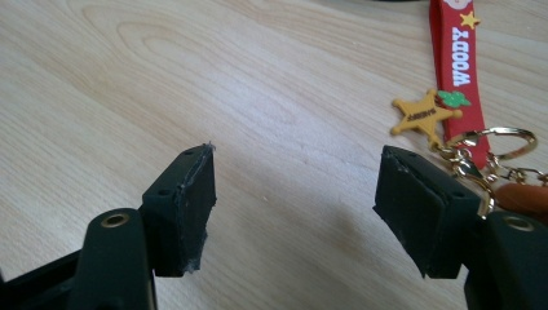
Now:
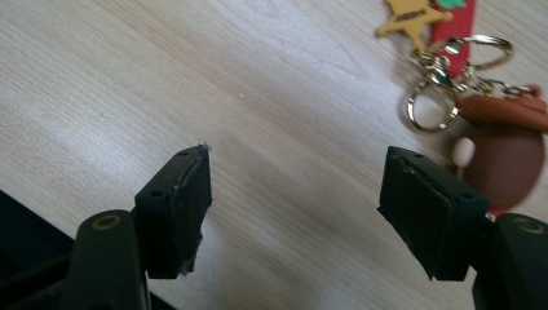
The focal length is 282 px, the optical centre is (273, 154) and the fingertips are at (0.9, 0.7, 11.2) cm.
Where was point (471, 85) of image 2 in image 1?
[500, 175]
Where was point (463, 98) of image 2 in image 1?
[496, 188]
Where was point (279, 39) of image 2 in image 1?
[299, 143]
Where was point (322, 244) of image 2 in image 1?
out of view
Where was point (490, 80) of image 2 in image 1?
[520, 169]
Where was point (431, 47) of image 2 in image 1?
[449, 141]
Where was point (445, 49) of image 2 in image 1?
[464, 143]
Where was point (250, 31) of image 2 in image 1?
[271, 138]
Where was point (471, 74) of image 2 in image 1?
[497, 163]
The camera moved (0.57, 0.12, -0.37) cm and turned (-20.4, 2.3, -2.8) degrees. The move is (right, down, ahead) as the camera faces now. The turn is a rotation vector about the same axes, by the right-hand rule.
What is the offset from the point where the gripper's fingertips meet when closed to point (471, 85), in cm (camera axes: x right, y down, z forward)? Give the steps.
Match in image 1: (500, 175)
Lens distortion: small
With the camera's turn undone = (500, 175) rotated by (20.4, -2.3, 2.8) degrees = (490, 84)
Shift in x = 490 − 471 = 19 px
Pixels from centre = 490 − 273 = 217 px
Depth = (focal length × move right − pixels from centre × move ahead) / shift = (282 × 0.57 − 217 × (-0.37)) / 19 = (160.74 − (-80.29)) / 19 = 241.03 / 19 = 12.7 cm
Right of the camera = (x − centre x) × depth / focal length = (471 − 273) × 12.7 / 282 = 8.9 cm
Down from the camera = (y − centre y) × depth / focal length = (85 − 154) × 12.7 / 282 = -3.1 cm
Offset = (right, down, depth) − fingertips = (8.9, -3.1, 12.7) − (0.9, 0.7, 11.2) = (8.0, -3.8, 1.5) cm
Would closing now pinch that exact spot? no
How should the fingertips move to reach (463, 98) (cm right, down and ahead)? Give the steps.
Match in image 1: (496, 188)
Lens distortion: small
With the camera's turn undone = (496, 188) rotated by (20.4, -2.3, 2.8) degrees = (482, 97)
Shift in x = 482 − 463 = 19 px
Pixels from centre = 482 − 273 = 209 px
Depth = (focal length × move right − pixels from centre × move ahead) / shift = (282 × 0.57 − 209 × (-0.37)) / 19 = (160.74 − (-77.33)) / 19 = 238.07 / 19 = 12.5 cm
Right of the camera = (x − centre x) × depth / focal length = (463 − 273) × 12.5 / 282 = 8.4 cm
Down from the camera = (y − centre y) × depth / focal length = (98 − 154) × 12.5 / 282 = -2.5 cm
Offset = (right, down, depth) − fingertips = (8.4, -2.5, 12.5) − (0.9, 0.7, 11.2) = (7.5, -3.2, 1.3) cm
Would closing now pinch that exact spot? no
